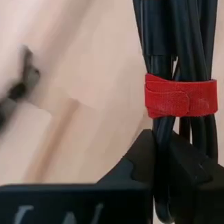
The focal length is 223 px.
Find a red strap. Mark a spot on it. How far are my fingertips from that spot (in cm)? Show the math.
Where the fingertips would meet: at (160, 141), depth ~ 11.0 cm
Red strap: at (181, 95), depth ~ 8.7 cm
Ahead = object depth - fingertip depth = 8.7 - 11.0 = -2.3 cm
Right of the fingertips ~ 0.6 cm
Down from the fingertips ~ -2.2 cm
Distance = sqrt(ahead**2 + right**2 + down**2) = sqrt((-2.3)**2 + 0.6**2 + (-2.2)**2) = 3.2 cm
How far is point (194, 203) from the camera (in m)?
0.060
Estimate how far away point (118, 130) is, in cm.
25.0
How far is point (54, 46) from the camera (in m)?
0.266
